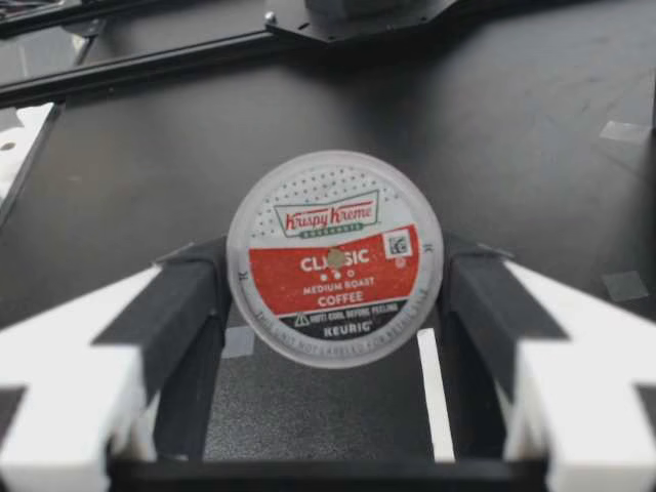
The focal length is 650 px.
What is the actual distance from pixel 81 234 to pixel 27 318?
77mm

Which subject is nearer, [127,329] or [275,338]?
[127,329]

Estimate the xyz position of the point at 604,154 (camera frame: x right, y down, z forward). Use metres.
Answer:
(0.180, -0.065, 0.420)

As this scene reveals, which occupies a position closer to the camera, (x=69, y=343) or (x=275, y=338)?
(x=69, y=343)

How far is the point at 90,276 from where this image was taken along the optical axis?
440 millimetres

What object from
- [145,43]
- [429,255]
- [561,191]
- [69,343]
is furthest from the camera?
[145,43]

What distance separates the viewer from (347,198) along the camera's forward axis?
11.3 centimetres

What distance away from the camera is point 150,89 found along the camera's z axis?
24.01 inches

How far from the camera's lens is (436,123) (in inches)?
18.90

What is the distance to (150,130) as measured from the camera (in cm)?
55.7

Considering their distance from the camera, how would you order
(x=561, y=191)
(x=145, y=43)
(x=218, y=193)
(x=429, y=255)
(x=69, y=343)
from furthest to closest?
(x=145, y=43) > (x=218, y=193) > (x=561, y=191) > (x=429, y=255) > (x=69, y=343)

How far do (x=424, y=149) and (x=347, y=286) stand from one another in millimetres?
364

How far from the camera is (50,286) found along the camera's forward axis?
440 mm

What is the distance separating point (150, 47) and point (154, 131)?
17.0 cm

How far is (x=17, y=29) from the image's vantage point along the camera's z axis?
31.24 inches

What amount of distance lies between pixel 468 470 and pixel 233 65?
59.1cm

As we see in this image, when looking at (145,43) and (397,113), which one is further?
(145,43)

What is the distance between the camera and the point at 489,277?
94 mm

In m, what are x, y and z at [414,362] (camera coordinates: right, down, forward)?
(0.047, 0.056, 0.340)

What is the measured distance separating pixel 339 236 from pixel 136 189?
417 millimetres

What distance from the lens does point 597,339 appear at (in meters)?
0.072

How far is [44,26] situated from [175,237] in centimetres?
48.7

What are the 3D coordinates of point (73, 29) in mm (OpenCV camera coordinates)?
(-294, -265, 762)
